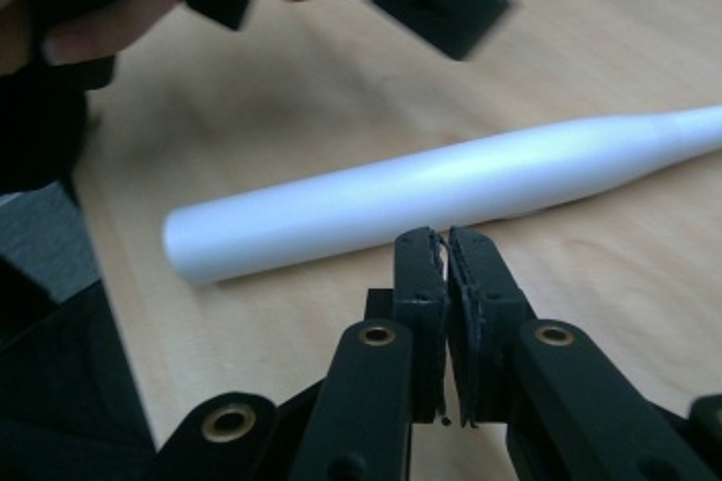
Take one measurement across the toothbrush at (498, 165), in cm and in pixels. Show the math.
Physical size ≈ 2.5 cm
Opposite edges: (492, 136), (510, 216)
Apparent size = √((510 − 492)² + (216 − 136)²) = 82 px
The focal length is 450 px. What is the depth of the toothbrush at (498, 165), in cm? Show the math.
Depth = focal length × physical size ÷ apparent size = 450 × 2.5 ÷ 82 = 13.7 cm
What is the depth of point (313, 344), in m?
0.132
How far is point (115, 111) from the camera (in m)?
0.199
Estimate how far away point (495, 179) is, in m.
0.129
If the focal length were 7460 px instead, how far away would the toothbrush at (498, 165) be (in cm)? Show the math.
Depth = focal length × physical size ÷ apparent size = 7460 × 2.5 ÷ 82 = 227.4 cm
